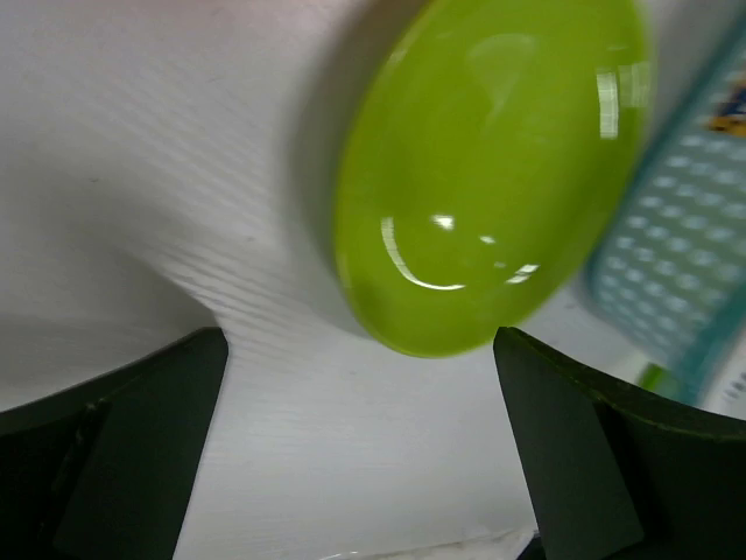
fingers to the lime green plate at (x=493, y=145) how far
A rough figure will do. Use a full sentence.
The lime green plate at (x=493, y=145) lies roughly 8 centimeters from the fingertips.

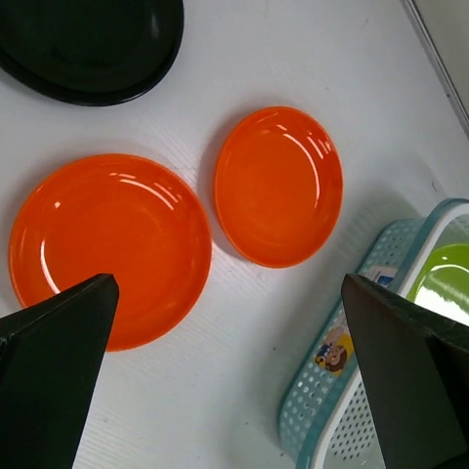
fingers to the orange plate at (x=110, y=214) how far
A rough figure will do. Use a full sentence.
The orange plate at (x=110, y=214) lies roughly 18 centimeters from the fingertips.

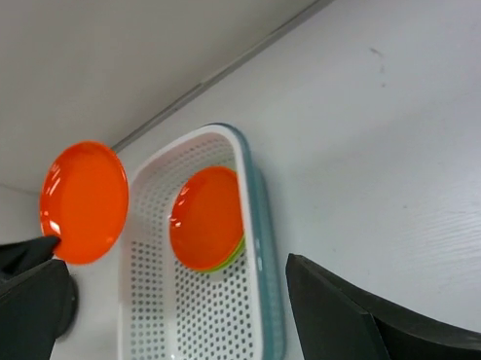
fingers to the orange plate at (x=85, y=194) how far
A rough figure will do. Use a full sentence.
The orange plate at (x=85, y=194) lies roughly 35 centimeters from the fingertips.

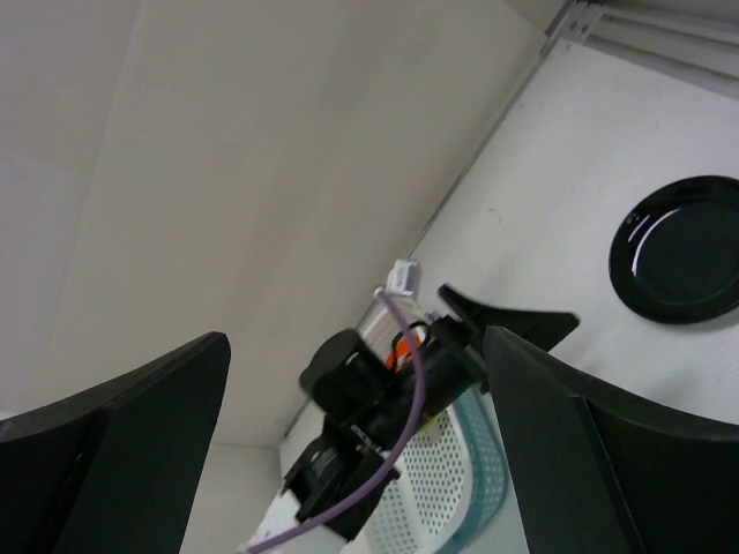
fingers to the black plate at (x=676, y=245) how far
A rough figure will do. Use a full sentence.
The black plate at (x=676, y=245) lies roughly 43 centimeters from the fingertips.

